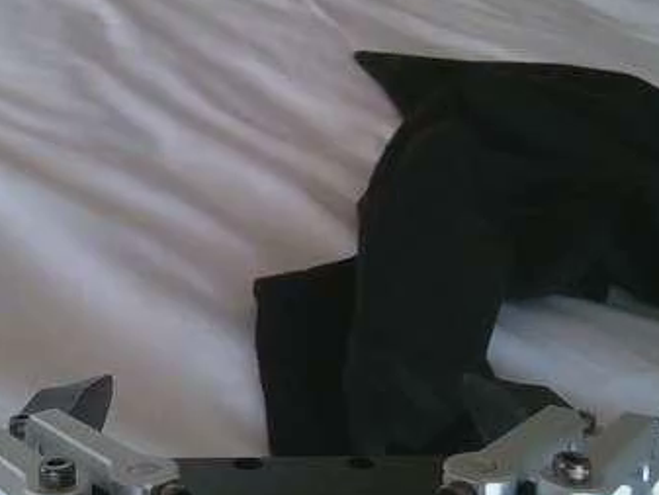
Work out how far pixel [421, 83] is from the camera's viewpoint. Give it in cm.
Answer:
Somewhere near 57.5 cm.
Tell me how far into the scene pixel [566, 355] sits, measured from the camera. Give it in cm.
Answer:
Estimated at 33.5 cm.
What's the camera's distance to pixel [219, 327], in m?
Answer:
About 0.314 m.
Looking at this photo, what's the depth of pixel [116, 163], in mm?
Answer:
Pixel [116, 163] sits about 419 mm away.
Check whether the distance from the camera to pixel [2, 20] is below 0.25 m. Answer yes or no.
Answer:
No.
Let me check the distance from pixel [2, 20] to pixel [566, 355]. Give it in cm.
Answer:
Estimated: 52.8 cm.
